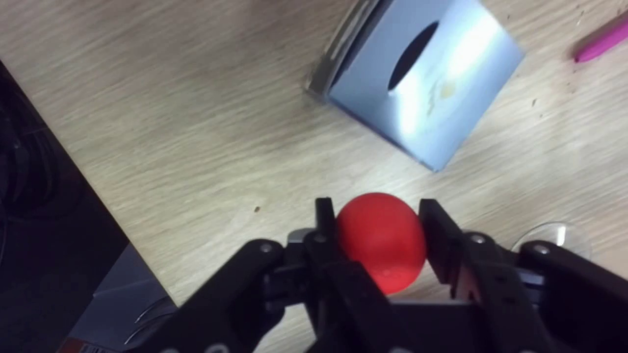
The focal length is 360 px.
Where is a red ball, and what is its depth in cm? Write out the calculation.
Pixel: (380, 229)
Endpoints: (349, 202), (419, 273)
Span in the image = √((419 − 349)² + (273 − 202)²) = 100 px
Actual span ≈ 3.9 cm
Distance from the camera = focal length × actual span ÷ span in the image = 360 × 3.9 ÷ 100 = 14.0 cm
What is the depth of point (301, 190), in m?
0.248
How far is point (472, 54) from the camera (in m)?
0.156
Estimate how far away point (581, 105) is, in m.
0.262
